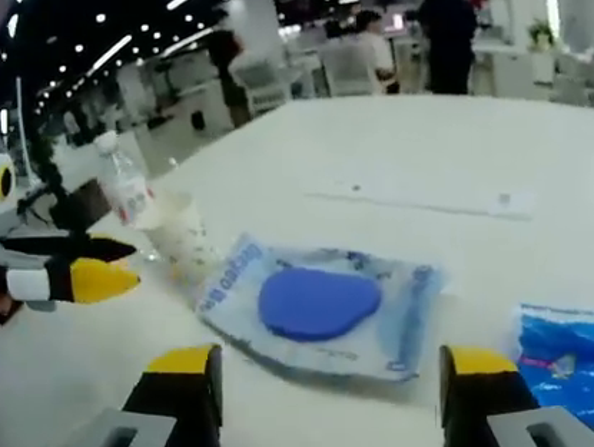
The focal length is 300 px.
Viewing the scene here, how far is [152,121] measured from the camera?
15.013 ft

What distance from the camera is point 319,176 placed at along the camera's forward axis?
0.466 m

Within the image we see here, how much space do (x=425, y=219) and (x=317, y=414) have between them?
0.759 ft

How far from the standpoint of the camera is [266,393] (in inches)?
7.69

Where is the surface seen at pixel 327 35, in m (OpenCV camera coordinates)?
(0.284, -2.060, 2.860)

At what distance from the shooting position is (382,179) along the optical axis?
41.0 centimetres

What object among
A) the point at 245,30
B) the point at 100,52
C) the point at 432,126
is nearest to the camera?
the point at 432,126

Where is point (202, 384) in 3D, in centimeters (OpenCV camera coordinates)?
(-3.0, 4.9, 8.1)

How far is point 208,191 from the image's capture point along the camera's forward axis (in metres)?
0.531

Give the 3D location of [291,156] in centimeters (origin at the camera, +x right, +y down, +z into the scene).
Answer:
(-1.2, -12.6, 56.9)

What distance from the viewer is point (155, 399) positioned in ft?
0.236

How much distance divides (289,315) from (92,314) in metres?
0.275

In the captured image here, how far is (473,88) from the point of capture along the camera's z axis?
7.311 ft

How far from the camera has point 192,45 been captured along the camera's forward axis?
431.3cm

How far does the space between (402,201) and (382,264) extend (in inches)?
5.21

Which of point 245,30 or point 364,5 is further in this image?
point 245,30

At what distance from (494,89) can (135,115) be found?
5.120 metres

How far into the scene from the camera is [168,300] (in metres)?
0.307

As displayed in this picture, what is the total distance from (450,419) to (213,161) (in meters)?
0.676

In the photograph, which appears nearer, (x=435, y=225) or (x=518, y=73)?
(x=435, y=225)

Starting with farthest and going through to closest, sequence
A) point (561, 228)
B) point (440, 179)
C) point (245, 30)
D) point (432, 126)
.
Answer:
point (245, 30) > point (432, 126) > point (440, 179) > point (561, 228)

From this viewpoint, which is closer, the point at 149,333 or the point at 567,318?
the point at 567,318

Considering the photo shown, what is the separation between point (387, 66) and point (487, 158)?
1948 millimetres
